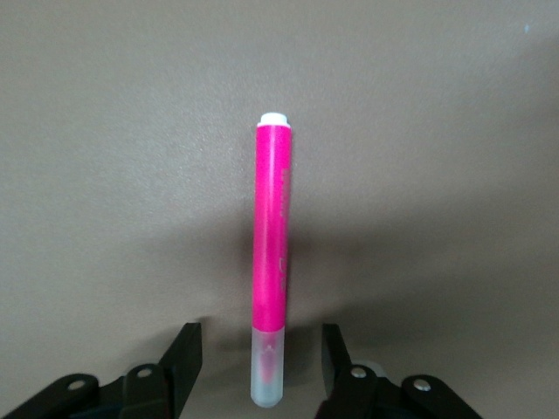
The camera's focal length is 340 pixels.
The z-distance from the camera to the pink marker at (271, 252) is 0.144 meters.
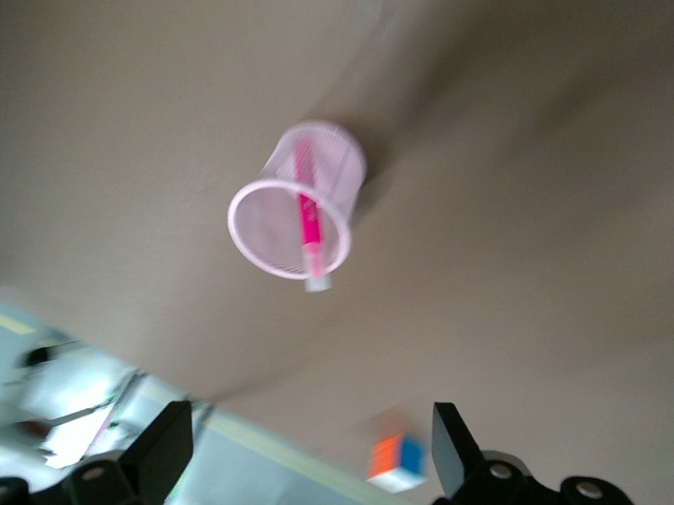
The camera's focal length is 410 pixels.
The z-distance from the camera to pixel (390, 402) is 0.609 meters.
